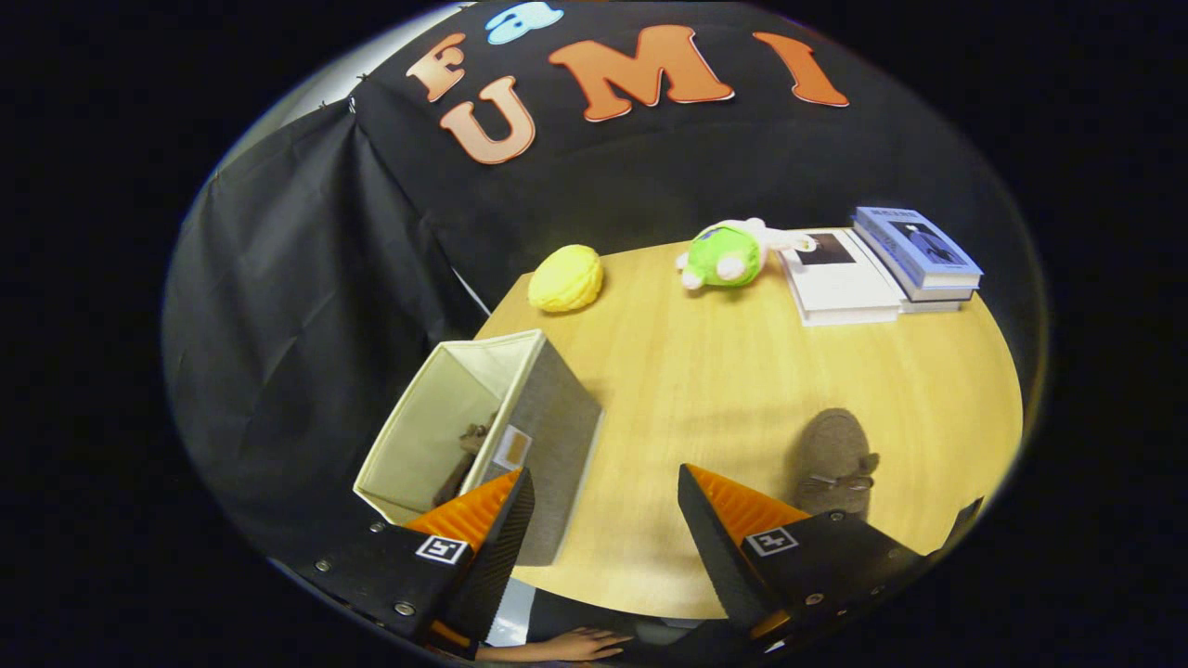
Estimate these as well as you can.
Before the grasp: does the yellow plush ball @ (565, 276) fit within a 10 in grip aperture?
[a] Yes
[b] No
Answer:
[a]
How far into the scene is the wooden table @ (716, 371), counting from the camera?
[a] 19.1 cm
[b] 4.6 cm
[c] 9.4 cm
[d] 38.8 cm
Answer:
[d]
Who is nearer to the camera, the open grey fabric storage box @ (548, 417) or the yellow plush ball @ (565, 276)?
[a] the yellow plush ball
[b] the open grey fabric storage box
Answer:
[b]
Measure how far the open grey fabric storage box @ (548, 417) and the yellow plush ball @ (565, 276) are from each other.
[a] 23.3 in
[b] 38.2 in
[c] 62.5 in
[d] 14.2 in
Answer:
[d]
